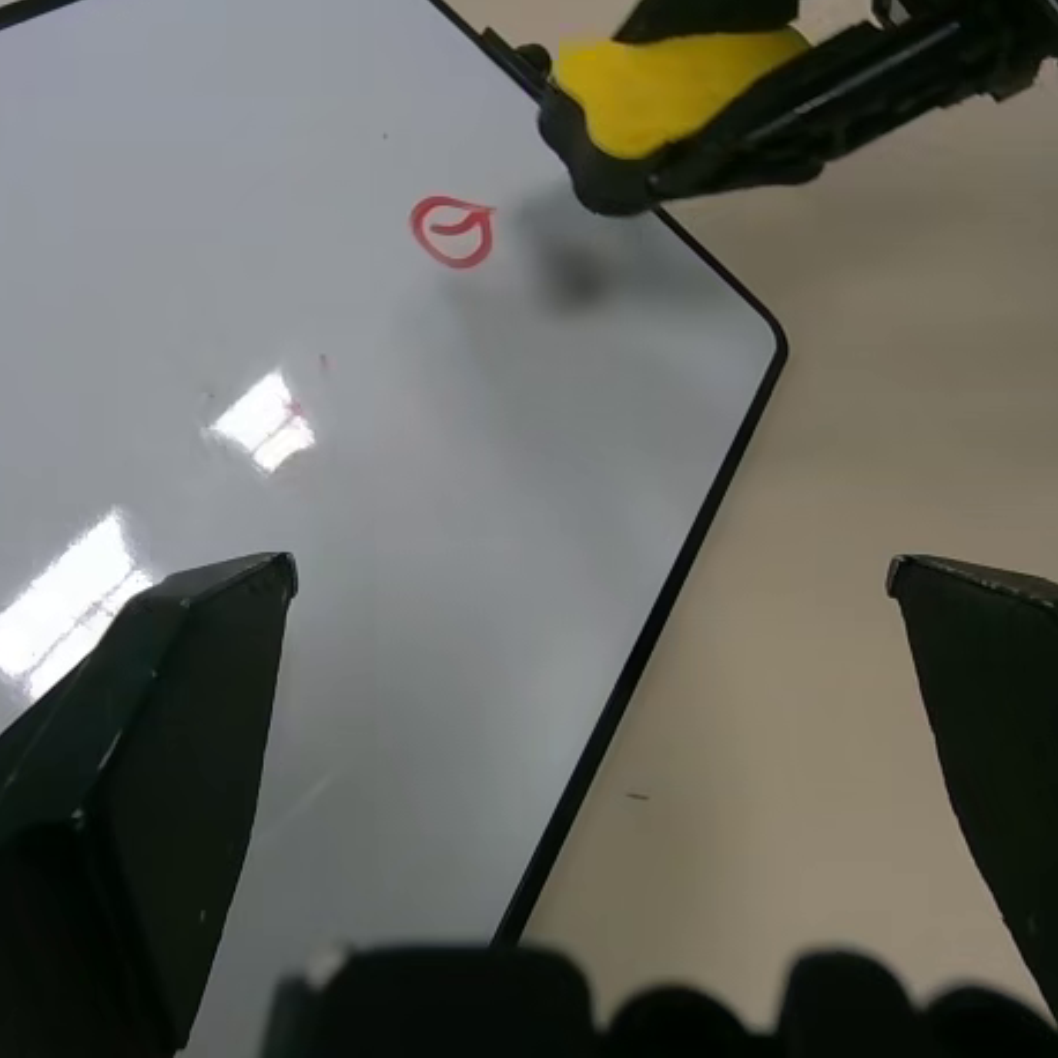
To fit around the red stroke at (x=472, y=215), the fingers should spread 2.3 cm.
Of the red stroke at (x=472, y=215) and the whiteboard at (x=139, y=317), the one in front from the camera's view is the whiteboard.
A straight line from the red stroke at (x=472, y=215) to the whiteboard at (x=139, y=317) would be 9.6 cm long.
